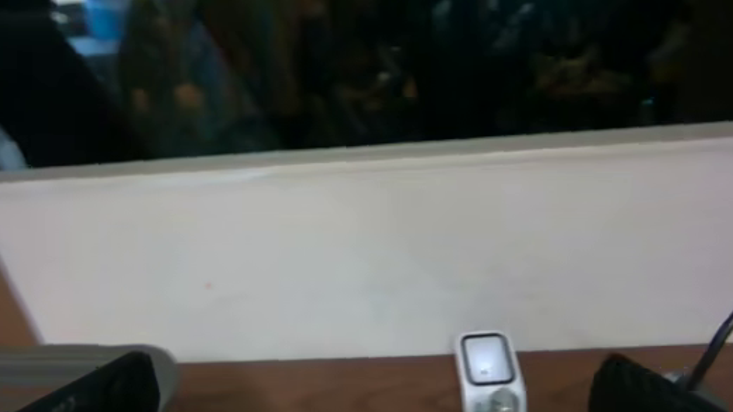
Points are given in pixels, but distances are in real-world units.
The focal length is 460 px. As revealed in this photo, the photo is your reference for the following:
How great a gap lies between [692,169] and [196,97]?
0.736 m

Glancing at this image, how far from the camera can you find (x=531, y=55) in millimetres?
642

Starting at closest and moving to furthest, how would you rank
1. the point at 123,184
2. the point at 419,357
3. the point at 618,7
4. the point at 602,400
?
the point at 602,400 → the point at 618,7 → the point at 123,184 → the point at 419,357

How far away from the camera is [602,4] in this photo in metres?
0.612

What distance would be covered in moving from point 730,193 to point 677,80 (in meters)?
0.186

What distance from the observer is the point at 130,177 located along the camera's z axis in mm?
698

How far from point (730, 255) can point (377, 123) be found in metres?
0.593

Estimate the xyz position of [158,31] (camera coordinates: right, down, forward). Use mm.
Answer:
(-296, -247, 654)

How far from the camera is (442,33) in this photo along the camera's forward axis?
0.635 meters

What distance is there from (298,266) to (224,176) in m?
0.186

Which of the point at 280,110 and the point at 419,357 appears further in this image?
the point at 419,357

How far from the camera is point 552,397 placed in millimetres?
702

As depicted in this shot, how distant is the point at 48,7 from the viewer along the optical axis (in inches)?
25.49

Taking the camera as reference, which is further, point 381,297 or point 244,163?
point 381,297

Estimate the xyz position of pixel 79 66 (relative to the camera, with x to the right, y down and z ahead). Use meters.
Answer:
(-0.423, -0.205, 0.678)

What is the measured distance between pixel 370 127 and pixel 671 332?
0.624 meters

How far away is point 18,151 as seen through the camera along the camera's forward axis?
73.4cm

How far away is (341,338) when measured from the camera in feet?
2.638

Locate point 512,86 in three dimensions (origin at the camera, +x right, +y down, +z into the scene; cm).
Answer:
(21.1, -17.2, 65.9)

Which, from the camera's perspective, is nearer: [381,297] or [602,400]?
[602,400]

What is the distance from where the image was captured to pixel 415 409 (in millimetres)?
703

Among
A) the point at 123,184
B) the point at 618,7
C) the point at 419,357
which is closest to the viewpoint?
the point at 618,7

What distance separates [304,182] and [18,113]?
45.7cm
